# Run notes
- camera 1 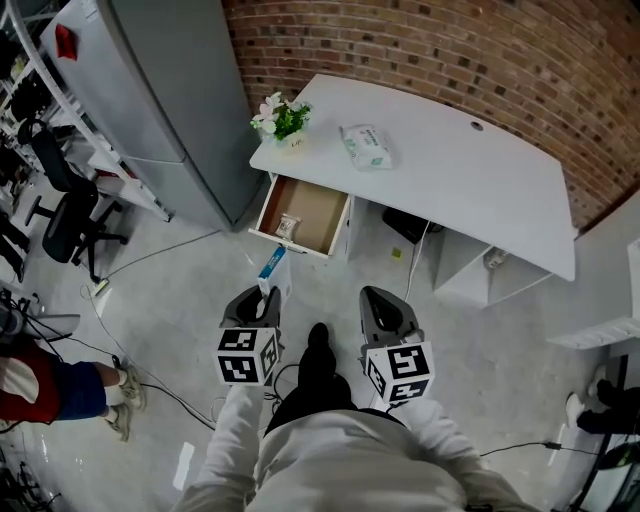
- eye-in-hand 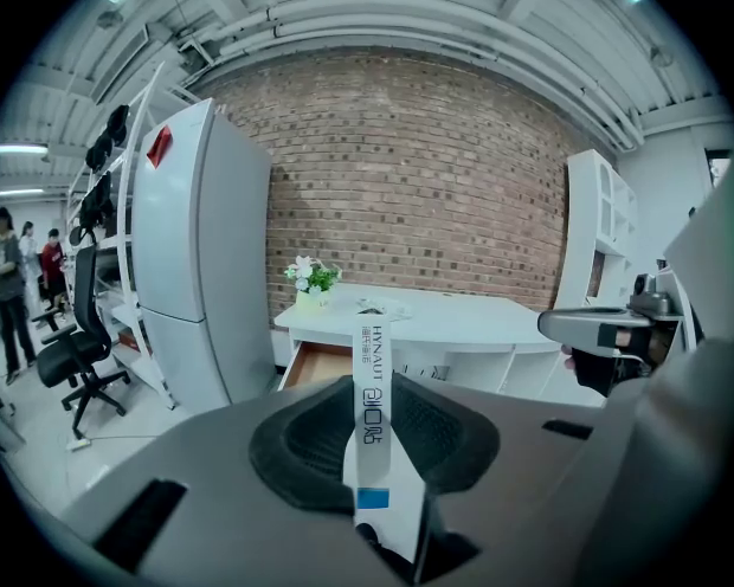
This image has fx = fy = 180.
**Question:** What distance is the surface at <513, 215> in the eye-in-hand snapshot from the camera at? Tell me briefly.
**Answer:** It's roughly 0.922 m from the lens.

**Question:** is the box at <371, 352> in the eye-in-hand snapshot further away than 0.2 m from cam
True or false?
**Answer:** False

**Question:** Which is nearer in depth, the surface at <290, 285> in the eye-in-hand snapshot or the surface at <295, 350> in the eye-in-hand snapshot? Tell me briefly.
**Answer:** The closer one is the surface at <295, 350> in the eye-in-hand snapshot.

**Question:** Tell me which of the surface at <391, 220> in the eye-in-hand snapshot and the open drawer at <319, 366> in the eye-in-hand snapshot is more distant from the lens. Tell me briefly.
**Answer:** The surface at <391, 220> in the eye-in-hand snapshot is the more distant one.

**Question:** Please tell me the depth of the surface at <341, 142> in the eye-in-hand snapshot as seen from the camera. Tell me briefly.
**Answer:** About 0.836 m from the camera.

